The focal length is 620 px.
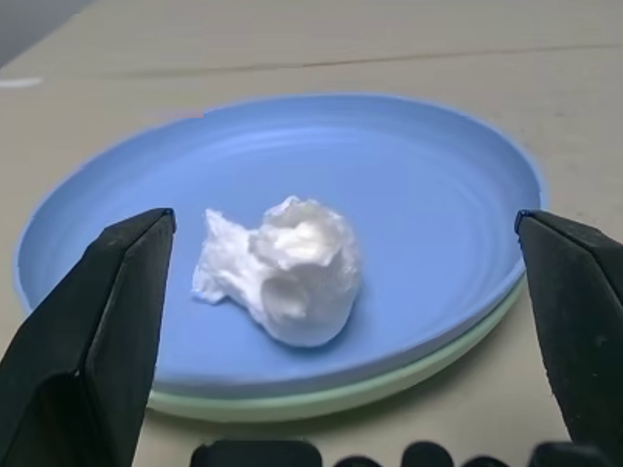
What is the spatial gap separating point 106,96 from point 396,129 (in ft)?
0.781

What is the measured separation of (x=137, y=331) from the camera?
0.100 meters

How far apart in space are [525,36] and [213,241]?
0.345m

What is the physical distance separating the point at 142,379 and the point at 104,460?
0.017 m

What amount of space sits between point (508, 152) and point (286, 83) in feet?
0.703

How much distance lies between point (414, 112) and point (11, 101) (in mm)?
307

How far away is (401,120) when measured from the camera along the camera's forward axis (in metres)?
0.282

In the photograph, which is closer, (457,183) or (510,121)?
(457,183)

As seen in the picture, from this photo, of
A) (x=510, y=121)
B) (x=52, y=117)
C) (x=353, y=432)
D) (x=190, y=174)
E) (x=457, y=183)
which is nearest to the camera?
(x=353, y=432)

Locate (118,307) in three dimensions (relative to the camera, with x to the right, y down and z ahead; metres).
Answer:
(-0.029, 0.011, 0.092)

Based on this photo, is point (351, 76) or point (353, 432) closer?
point (353, 432)

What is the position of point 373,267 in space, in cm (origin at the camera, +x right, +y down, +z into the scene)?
(2.3, 1.2, 22.1)

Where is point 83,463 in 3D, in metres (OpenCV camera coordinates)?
(-0.031, 0.031, 0.085)

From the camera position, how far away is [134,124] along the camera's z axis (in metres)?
0.377

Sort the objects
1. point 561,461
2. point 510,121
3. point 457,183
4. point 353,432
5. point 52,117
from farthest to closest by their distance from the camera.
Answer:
point 52,117 > point 510,121 > point 457,183 > point 353,432 > point 561,461

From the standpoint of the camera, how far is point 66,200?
0.249m

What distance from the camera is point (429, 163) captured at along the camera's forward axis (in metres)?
0.262

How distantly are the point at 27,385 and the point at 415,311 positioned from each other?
14.0 centimetres

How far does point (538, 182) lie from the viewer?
21.5 centimetres

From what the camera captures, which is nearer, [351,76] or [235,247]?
[235,247]

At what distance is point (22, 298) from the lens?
0.193 m

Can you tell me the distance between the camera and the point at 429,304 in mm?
198

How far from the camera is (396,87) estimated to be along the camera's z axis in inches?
15.41
